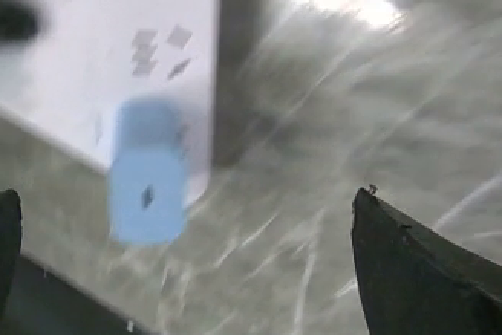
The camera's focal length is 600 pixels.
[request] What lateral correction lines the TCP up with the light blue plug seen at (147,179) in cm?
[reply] Left 1.6 cm
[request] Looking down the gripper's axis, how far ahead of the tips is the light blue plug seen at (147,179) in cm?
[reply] 4.5 cm
